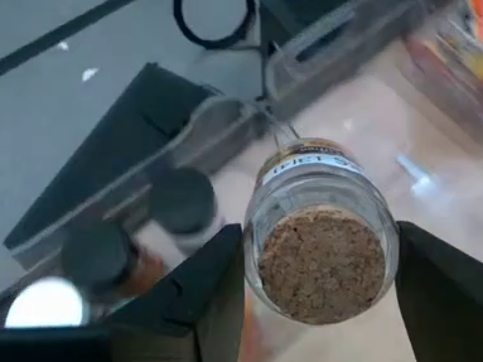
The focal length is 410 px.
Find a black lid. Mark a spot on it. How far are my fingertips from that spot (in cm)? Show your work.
Where the fingertips would meet: at (314, 237), depth ≈ 11.0 cm
Black lid: at (182, 206), depth ≈ 26.8 cm
Ahead = object depth - fingertip depth = 26.8 - 11.0 = 15.8 cm
Right of the fingertips ≈ -7.2 cm
Down from the fingertips ≈ 0.8 cm
Straight-line distance = sqrt(ahead^2 + right^2 + down^2) = sqrt(15.8^2 + (-7.2)^2 + 0.8^2) = 17.4 cm
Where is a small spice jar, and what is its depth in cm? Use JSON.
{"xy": [110, 266], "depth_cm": 25.6}
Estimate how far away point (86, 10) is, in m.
1.571
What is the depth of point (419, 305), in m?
0.085
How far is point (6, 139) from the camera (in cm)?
134.8
